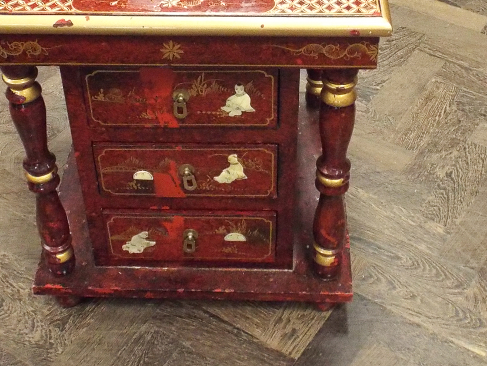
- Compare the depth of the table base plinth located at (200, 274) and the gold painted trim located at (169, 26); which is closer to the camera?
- The gold painted trim
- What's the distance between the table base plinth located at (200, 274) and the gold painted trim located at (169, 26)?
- 421 mm
